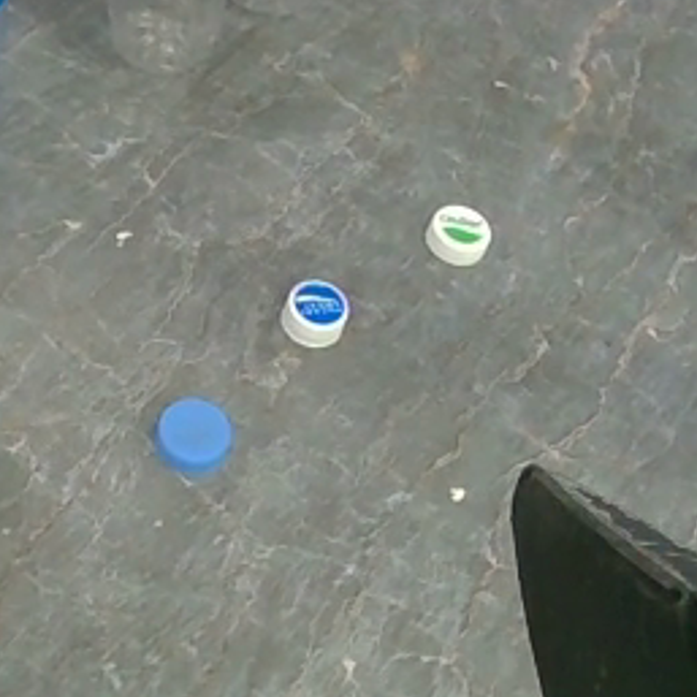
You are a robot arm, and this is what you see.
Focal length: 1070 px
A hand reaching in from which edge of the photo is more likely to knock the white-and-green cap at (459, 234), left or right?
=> right
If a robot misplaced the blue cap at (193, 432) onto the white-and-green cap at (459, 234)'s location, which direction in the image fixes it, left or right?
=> left
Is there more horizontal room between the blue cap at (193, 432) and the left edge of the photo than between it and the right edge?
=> no
